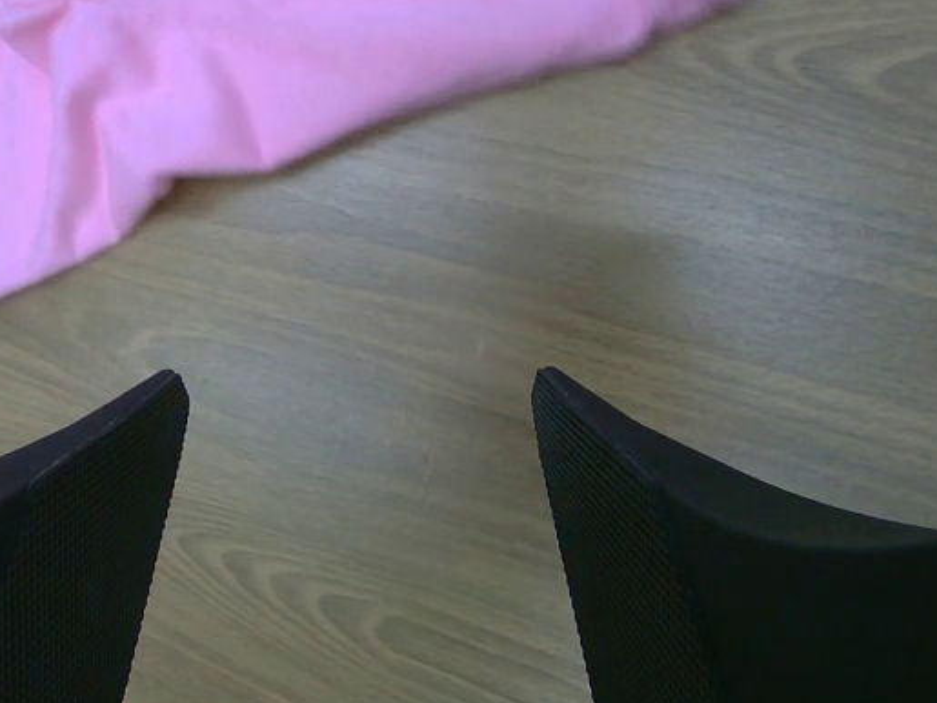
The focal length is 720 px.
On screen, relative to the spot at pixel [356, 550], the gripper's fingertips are higher.
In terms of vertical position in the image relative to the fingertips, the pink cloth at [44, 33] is further up.
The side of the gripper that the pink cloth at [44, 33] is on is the left.
